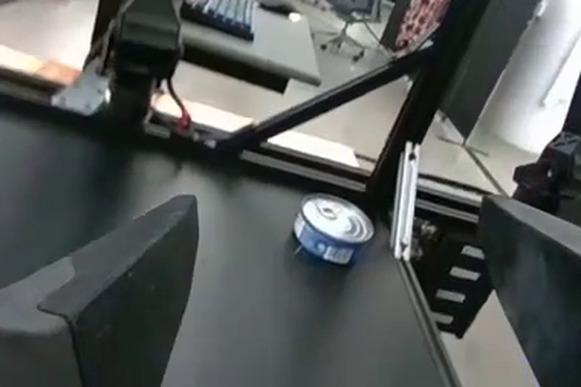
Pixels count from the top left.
The blue albacore tin located at (x=334, y=228): how far in front of the fingers, along the direction the hand points (mm)?
=> 370 millimetres
To point my fingers straight at the blue albacore tin located at (x=334, y=228), up or down in my image?
=> down
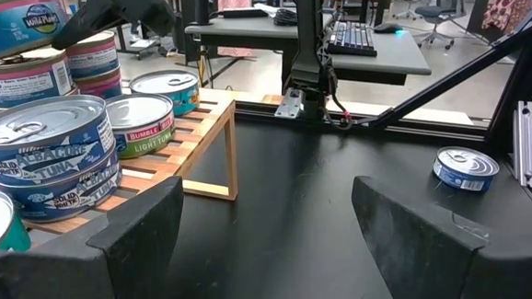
The blue-sided tin located at (x=43, y=141): how far in front of the fingers, along the direction the hand points (mm)?
=> 75 millimetres
To point my fingers straight at the blue tin located at (x=52, y=201), up or down in my image?
=> down
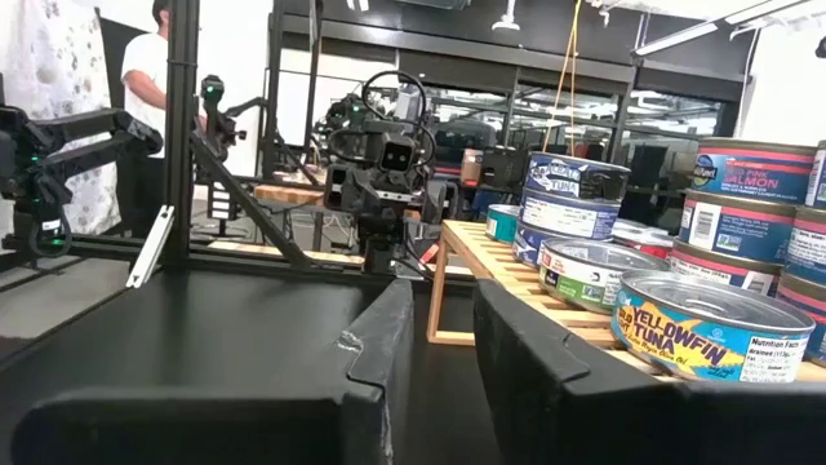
The can located at (x=704, y=328): how far in front of the fingers, along the direction the hand points (mm)?
=> 69 millimetres
To point my fingers straight at the lid located at (x=724, y=304), up or down in my image?
=> down
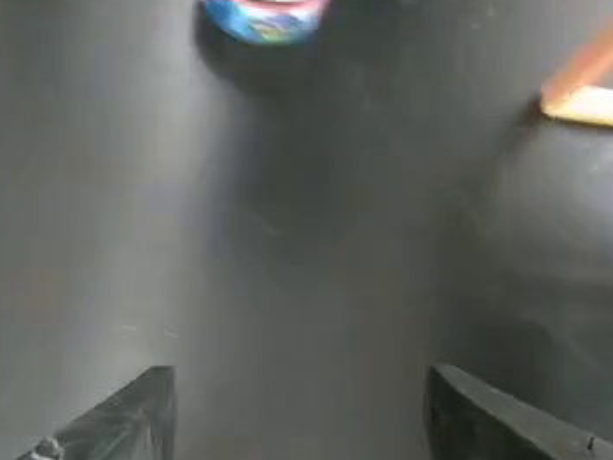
The blue-and-red labelled can: how far in front of the fingers, along the direction the hand points (mm)?
=> 265 millimetres
To point my fingers straight at the blue-and-red labelled can, up or down in my image?
=> up
